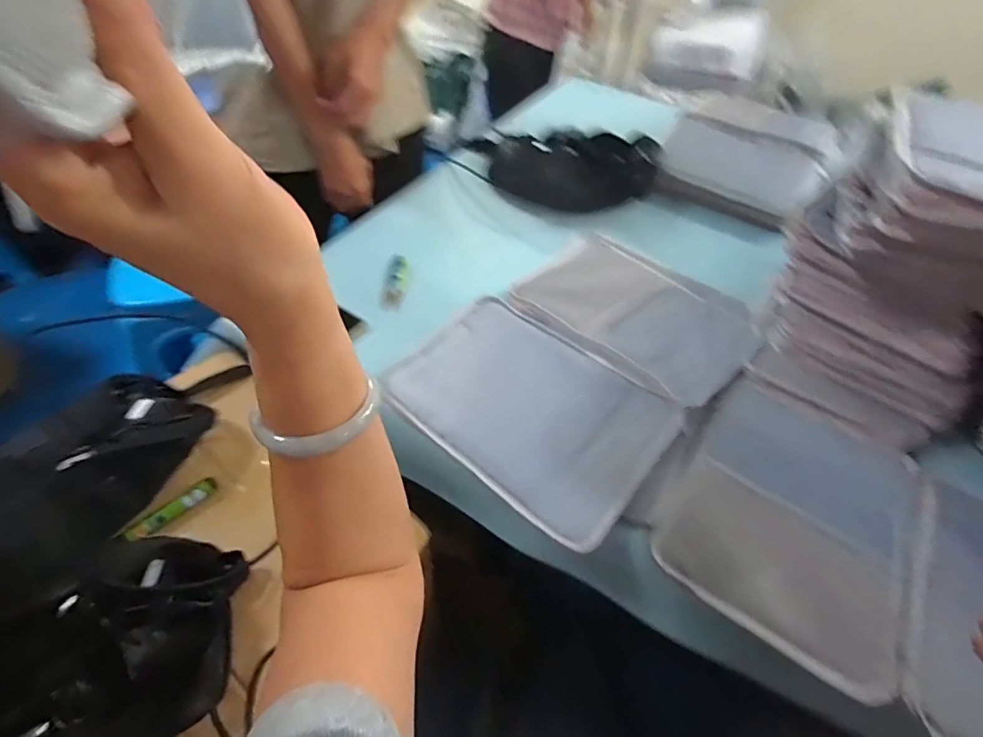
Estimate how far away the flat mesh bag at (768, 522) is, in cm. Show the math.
Edge pixels: (656, 503), (900, 656)
Physical span ≈ 32.1 cm
Span in pixels = √((900 - 656)² + (656 - 503)²) = 288 px
Focal length ≈ 500 px
Depth = focal length × physical span / span in pixels = 500 × 32.1 / 288 = 55.7 cm
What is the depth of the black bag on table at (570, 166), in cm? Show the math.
Edge pixels: (480, 151), (658, 163)
Physical span ≈ 37.0 cm
Span in pixels = √((658 - 480)² + (163 - 151)²) = 178 px
Depth = focal length × physical span / span in pixels = 500 × 37.0 / 178 = 103.9 cm
